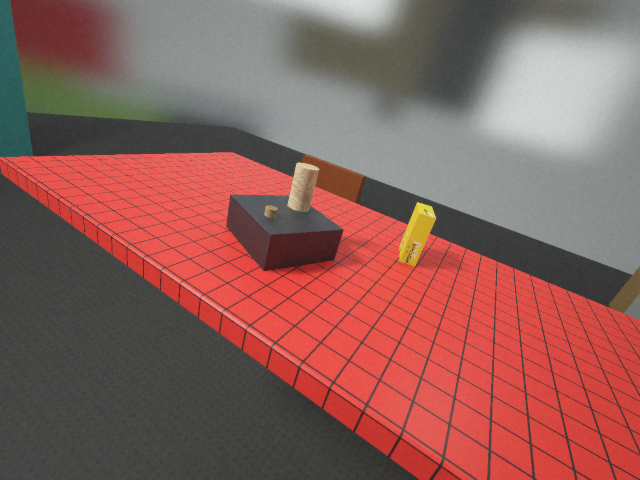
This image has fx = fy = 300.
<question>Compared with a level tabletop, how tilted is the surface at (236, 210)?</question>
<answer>approx. 89°</answer>
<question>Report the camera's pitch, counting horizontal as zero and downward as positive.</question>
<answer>approx. 24°</answer>
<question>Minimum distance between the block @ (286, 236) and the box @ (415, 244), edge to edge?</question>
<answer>approx. 0.122 m</answer>
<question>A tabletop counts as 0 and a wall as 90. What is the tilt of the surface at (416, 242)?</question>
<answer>approx. 90°</answer>
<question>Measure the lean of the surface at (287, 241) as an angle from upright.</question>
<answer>approx. 0°</answer>
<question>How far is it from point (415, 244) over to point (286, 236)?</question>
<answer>approx. 0.225 m</answer>
